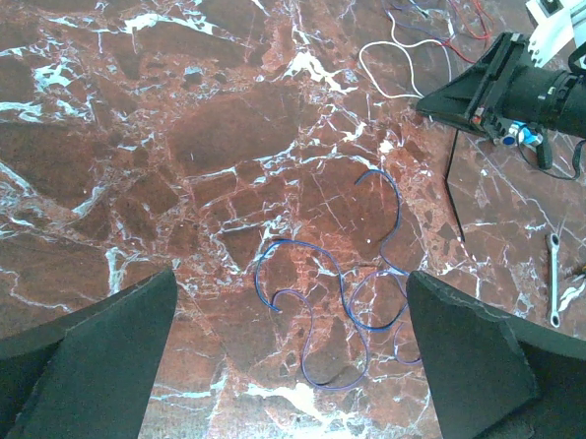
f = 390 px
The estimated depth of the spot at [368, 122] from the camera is 45.4 centimetres.
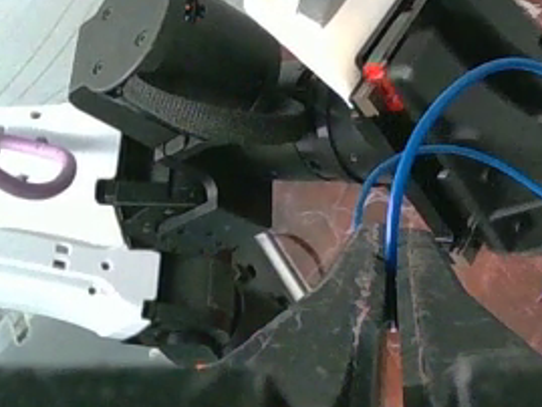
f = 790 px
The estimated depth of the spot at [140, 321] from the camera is 53.4 centimetres.
